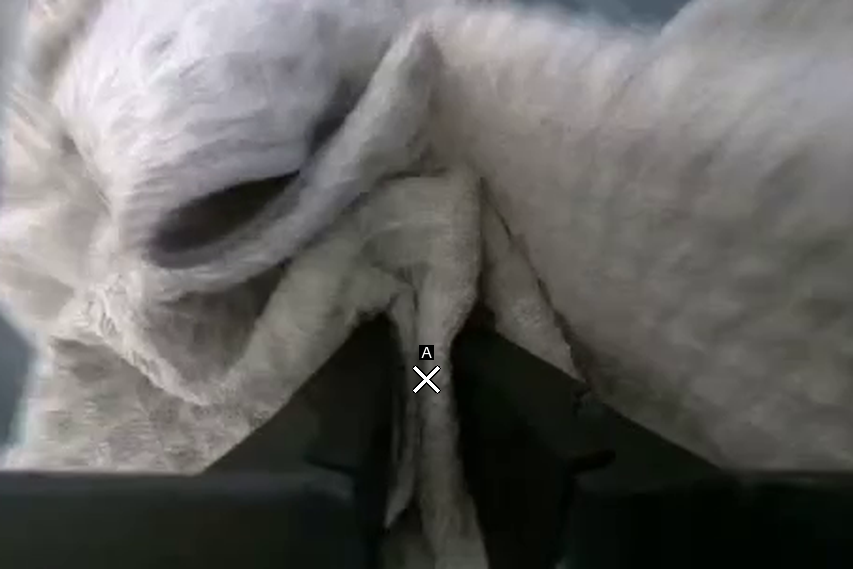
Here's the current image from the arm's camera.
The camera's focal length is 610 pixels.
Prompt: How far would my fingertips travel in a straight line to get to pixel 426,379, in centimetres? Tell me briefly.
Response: Measured from the fingertips, pixel 426,379 is 2 cm away.

